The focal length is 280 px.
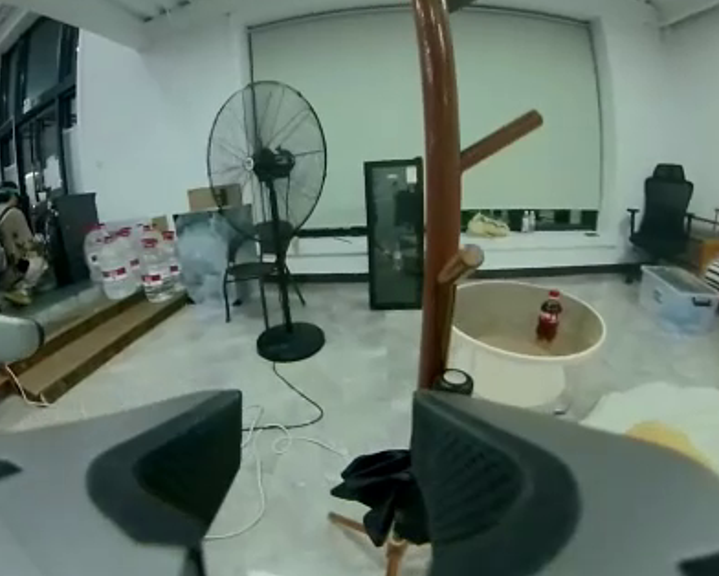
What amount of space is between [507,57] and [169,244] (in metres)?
3.573

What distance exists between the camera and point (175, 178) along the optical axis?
2.328 m

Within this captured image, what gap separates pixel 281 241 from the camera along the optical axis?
143.6cm

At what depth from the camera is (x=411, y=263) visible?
1935 mm

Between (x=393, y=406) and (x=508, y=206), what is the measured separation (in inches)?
88.17

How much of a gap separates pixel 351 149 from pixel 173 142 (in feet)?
6.030

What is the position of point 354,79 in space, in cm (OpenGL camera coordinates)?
(0.1, 190.2, -213.1)

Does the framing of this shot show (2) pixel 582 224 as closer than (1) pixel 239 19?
No

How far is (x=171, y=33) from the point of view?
1.743 metres

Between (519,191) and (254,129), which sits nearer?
(254,129)

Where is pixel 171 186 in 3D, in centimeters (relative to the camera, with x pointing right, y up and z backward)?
(-194.7, 103.7, -235.6)

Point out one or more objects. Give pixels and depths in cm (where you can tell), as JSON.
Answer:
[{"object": "standing fan", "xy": [268, 184], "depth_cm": 128.6}, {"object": "beige tub", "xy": [525, 331], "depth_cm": 110.0}, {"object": "umbrella", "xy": [382, 485]}]

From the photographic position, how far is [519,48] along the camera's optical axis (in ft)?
6.255

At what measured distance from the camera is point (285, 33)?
1952 mm

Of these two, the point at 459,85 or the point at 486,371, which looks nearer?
the point at 486,371

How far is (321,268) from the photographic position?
2588 mm

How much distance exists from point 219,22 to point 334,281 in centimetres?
283.4

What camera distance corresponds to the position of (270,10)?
1716 mm
